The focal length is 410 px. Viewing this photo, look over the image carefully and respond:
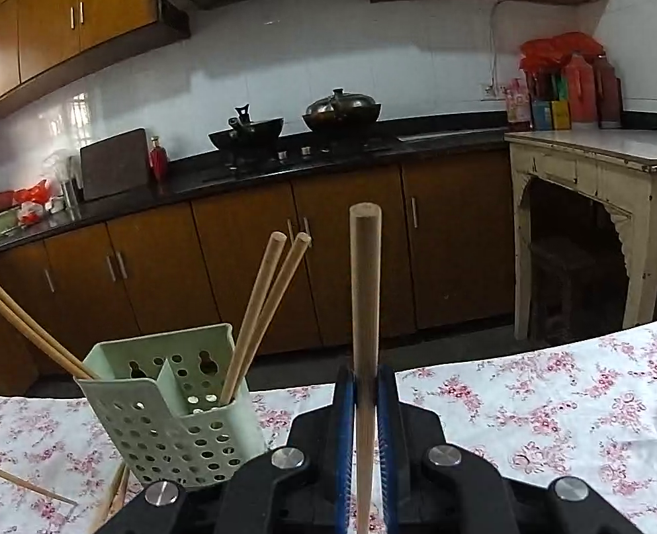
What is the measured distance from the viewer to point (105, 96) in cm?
180.4

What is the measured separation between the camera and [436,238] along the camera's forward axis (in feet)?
4.768

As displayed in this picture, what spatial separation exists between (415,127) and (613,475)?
1.812m

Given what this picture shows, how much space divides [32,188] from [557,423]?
252.4 centimetres

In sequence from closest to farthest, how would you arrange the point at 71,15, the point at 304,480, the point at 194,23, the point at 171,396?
the point at 304,480
the point at 171,396
the point at 71,15
the point at 194,23

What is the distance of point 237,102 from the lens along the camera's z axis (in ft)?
5.976

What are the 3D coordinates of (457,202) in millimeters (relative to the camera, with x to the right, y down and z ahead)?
(459, -235, 1402)

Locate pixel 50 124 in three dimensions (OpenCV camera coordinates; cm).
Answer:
(-161.5, -81.5, 184.3)

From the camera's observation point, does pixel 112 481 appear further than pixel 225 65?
No

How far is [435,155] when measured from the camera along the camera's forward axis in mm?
1348

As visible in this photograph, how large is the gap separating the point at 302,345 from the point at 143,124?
1365 millimetres

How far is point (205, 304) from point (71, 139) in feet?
4.364

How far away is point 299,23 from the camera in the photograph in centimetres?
169.3

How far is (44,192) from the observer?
73.84 inches

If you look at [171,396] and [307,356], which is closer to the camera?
[171,396]

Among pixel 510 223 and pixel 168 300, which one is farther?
pixel 168 300

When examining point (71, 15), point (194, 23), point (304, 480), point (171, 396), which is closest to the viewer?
point (304, 480)

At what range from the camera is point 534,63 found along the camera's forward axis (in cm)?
159.8

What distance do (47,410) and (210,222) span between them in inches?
41.21

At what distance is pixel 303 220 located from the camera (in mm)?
1435

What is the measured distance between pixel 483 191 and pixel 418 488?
4.784ft

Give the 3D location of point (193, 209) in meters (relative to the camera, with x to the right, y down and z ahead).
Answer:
(-0.493, -0.209, 1.425)

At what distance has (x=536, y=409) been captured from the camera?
346 mm
